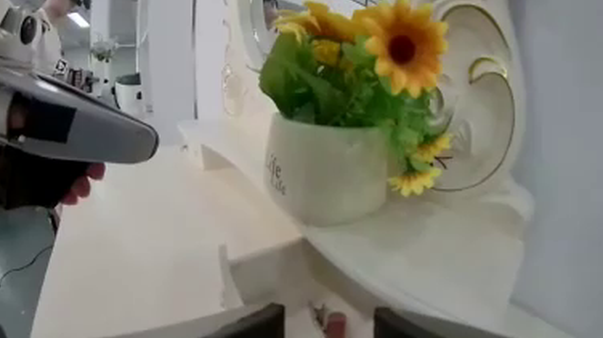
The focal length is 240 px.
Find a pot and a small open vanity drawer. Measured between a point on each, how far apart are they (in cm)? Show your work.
Pot: pixel (329, 172), depth ≈ 17.4 cm
Small open vanity drawer: pixel (254, 266), depth ≈ 18.7 cm
Gap across the image ≈ 9.7 cm
Depth gap = 18.7 - 17.4 = 1.3 cm
Total distance = √(gap across the image² + depth gap²) = √(9.7² + 1.3²) = 9.8 cm
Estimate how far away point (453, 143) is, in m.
0.210
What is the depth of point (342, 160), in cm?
17.3
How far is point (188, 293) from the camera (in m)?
0.223
